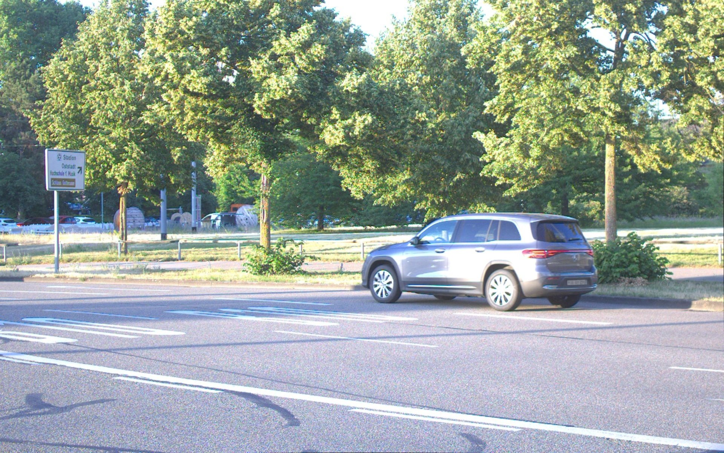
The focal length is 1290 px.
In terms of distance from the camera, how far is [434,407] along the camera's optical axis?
10461 mm

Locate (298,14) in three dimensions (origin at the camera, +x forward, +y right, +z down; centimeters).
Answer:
(3271, -154, -520)

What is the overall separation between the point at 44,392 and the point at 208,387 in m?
1.43

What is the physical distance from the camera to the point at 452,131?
133ft

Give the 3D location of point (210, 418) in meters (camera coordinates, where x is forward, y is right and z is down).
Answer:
(9.73, -1.12, 1.47)

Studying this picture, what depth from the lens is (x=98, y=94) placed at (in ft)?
150

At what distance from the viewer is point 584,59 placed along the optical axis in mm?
25255

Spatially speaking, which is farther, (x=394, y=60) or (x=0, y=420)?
(x=394, y=60)

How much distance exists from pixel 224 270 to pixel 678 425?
2696 centimetres

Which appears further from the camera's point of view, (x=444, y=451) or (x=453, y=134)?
(x=453, y=134)

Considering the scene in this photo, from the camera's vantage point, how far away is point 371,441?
29.3 feet

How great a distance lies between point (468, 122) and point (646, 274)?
1213cm

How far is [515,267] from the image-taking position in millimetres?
21712

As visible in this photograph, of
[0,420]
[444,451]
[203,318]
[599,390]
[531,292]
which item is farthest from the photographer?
[531,292]

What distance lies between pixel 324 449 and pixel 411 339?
7959mm

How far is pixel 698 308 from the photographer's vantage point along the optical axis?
74.8 ft

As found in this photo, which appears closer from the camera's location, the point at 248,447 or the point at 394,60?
the point at 248,447

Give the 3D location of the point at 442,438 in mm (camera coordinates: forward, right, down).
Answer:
(9094, 584, 1515)

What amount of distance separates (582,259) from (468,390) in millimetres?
9881

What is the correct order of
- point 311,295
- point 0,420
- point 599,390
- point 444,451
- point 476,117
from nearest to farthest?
point 444,451, point 0,420, point 599,390, point 311,295, point 476,117

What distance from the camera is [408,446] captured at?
8.63 metres

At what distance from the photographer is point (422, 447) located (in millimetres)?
8600

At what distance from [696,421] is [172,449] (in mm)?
4092
